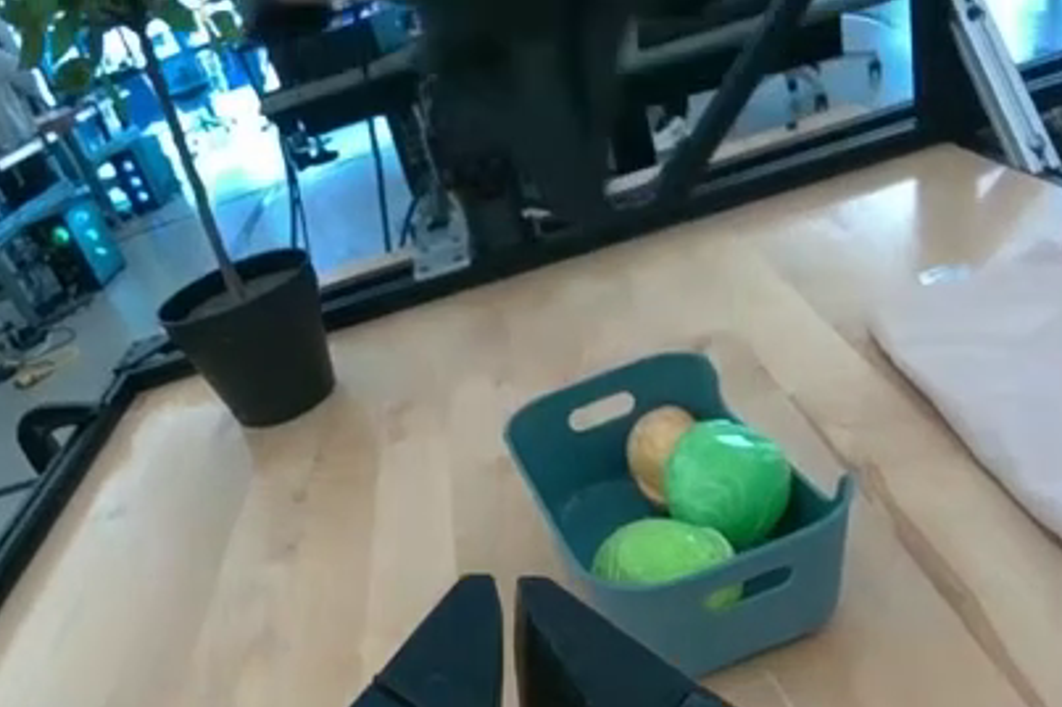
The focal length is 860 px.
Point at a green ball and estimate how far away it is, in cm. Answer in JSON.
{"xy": [728, 468], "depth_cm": 34.1}
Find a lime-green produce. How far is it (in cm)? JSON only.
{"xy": [657, 547], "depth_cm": 32.5}
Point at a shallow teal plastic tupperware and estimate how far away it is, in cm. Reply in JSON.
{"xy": [786, 571], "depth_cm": 30.4}
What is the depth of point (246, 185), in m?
4.801
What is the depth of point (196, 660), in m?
0.434
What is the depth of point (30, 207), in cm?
471.3
